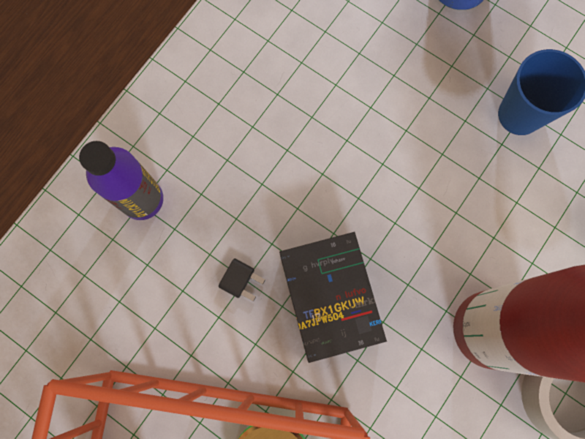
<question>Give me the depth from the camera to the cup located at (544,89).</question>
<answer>Its depth is about 27.1 inches.</answer>
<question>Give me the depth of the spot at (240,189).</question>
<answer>Its depth is about 27.5 inches.</answer>
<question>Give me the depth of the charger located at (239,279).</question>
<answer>Its depth is about 26.0 inches.</answer>
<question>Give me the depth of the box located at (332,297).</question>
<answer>Its depth is about 24.0 inches.</answer>
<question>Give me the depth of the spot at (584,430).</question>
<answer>Its depth is about 24.9 inches.</answer>
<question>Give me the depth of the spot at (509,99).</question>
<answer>Its depth is about 26.0 inches.</answer>
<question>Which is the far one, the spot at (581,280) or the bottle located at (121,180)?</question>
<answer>Probably the bottle located at (121,180).</answer>
